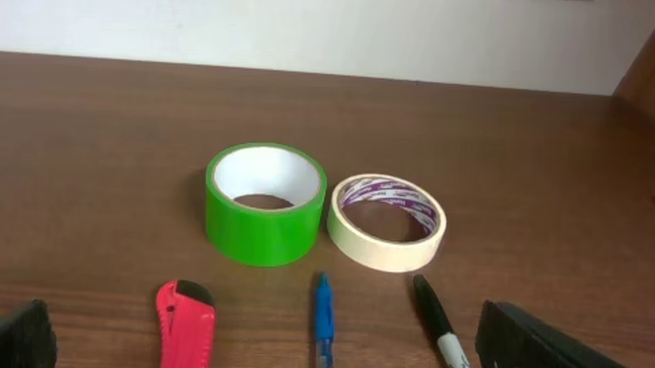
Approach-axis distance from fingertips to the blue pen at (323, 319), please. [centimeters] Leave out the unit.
14.1

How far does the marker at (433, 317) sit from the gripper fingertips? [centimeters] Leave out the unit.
23.4

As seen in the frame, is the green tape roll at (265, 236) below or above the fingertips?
Above.

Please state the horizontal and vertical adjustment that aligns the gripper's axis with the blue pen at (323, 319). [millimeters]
right by 33, then down by 136

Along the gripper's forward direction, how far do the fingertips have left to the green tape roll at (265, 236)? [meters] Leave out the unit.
0.184

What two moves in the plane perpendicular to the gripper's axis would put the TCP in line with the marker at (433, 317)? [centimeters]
right by 10.6, then down by 14.4

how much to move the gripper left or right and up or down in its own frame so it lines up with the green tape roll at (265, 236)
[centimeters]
left by 0.4, then down by 10.4

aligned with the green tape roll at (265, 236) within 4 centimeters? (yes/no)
No.

